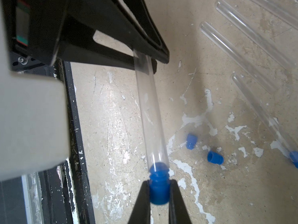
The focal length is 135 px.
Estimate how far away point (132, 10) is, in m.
0.11
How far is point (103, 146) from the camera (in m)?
0.23
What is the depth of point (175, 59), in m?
0.23
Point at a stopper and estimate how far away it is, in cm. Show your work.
Location: (159, 193)
Opposite edges: (149, 184), (170, 183)
Apparent size = √((170 − 149)² + (184 − 183)²) = 21 px
Physical size ≈ 1.3 cm
Distance from the camera = focal length × physical size ÷ apparent size = 135 × 1.3 ÷ 21 = 8.4 cm
